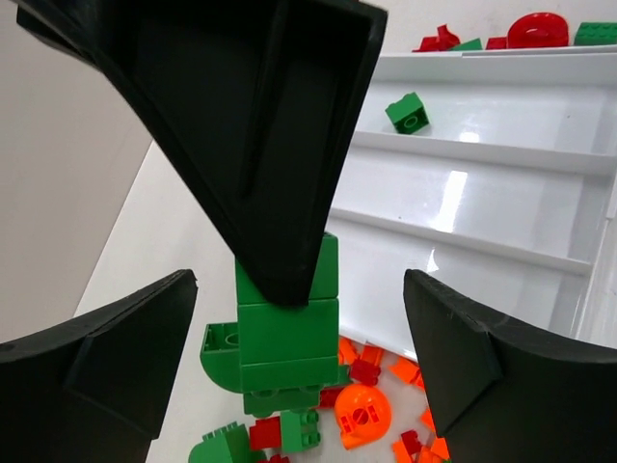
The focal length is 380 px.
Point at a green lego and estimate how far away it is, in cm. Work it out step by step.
Pixel: (406, 113)
Edges: (393, 123), (423, 106)
Size in pixels = √((423 − 393)² + (123 − 106)²) = 34 px
True size ≈ 3.2 cm
Distance from the camera = focal length × true size / size in pixels = 380 × 3.2 / 34 = 35.8 cm
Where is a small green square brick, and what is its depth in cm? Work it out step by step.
Pixel: (277, 333)
Edges: (239, 335), (337, 329)
Size in pixels = √((337 − 239)² + (335 − 329)²) = 98 px
True size ≈ 3.2 cm
Distance from the camera = focal length × true size / size in pixels = 380 × 3.2 / 98 = 12.4 cm
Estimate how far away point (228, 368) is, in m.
0.135
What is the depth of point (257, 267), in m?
0.112
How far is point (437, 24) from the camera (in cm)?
41.0
